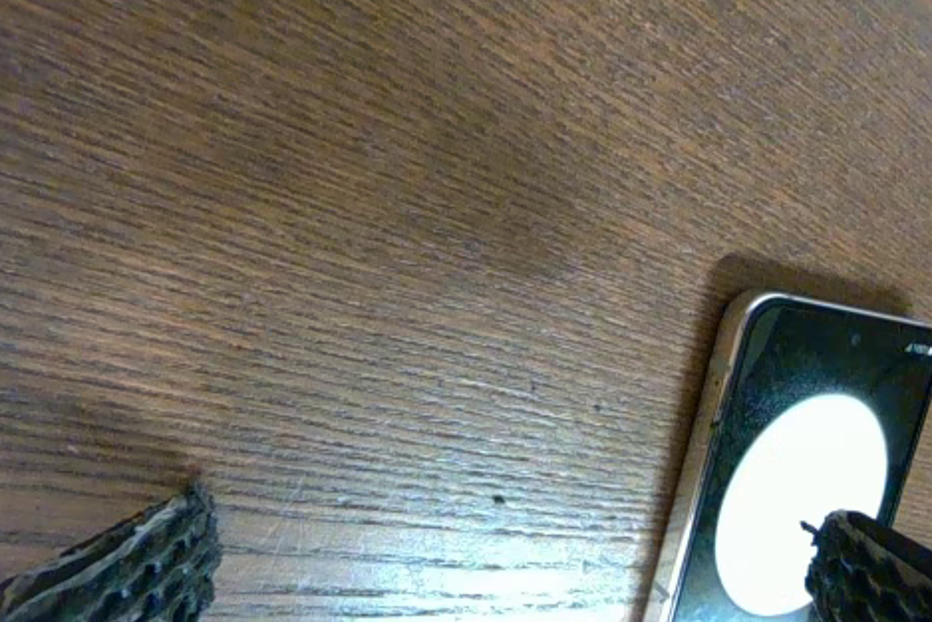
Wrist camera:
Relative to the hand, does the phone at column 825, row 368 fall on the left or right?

right

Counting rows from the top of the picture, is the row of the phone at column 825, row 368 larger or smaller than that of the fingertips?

smaller

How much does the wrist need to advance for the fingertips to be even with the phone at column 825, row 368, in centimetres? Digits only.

5.6

